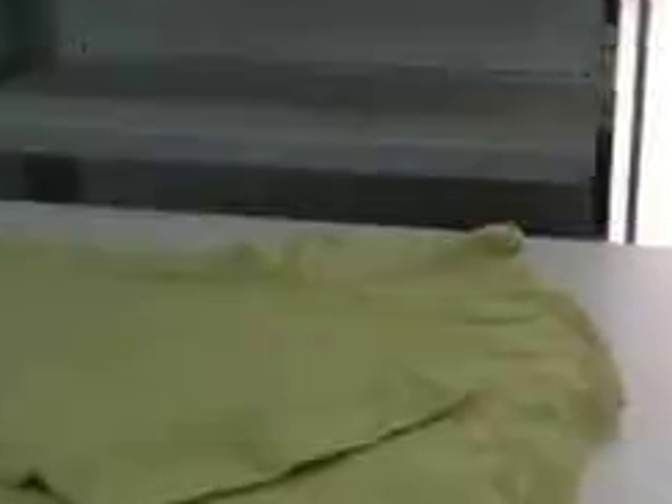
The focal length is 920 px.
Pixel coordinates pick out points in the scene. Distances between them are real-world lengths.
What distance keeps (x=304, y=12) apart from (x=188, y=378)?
106.3 centimetres

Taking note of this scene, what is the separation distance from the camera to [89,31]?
1.57 m

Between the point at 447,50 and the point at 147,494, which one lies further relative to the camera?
the point at 447,50

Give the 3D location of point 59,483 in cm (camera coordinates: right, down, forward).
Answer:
(-10.2, 8.8, 37.2)

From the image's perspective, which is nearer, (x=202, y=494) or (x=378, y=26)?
(x=202, y=494)

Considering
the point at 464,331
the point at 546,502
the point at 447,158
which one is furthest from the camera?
the point at 447,158

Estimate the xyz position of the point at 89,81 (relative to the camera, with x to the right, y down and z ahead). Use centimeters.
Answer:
(-33.3, -23.5, 144.7)

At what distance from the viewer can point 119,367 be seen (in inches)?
18.16

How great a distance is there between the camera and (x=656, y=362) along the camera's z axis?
0.42 m

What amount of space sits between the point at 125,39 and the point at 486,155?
73.5 centimetres

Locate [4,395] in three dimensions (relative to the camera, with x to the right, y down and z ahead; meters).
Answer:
(-0.143, 0.065, 0.448)

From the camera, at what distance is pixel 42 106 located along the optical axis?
132.1 cm

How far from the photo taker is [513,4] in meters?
1.31

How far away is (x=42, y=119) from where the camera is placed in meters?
1.26

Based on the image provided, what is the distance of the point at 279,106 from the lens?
4.090 ft

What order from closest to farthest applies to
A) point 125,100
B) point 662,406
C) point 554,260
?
point 662,406 < point 554,260 < point 125,100

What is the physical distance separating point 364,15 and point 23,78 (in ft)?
1.64

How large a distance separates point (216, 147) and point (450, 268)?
2.145ft

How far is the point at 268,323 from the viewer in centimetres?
49.4

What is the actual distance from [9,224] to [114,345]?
0.731ft

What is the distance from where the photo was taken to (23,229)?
0.66 meters

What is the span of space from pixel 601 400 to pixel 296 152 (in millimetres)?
767

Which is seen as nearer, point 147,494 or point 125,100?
point 147,494
